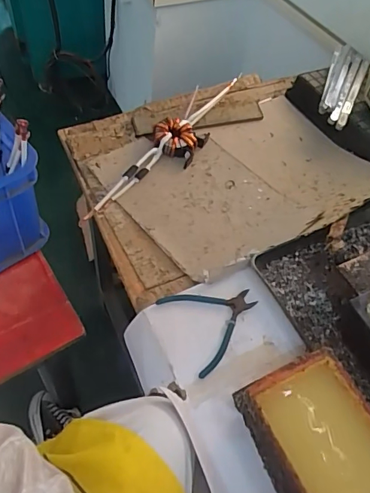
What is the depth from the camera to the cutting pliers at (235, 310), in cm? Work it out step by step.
Edges: (159, 298), (205, 378)
Real size across the view ≈ 13.5 cm
Apparent size = √((205 − 159)² + (378 − 298)²) = 92 px
Focal length ≈ 440 px
Depth = focal length × real size ÷ apparent size = 440 × 13.5 ÷ 92 = 64.6 cm
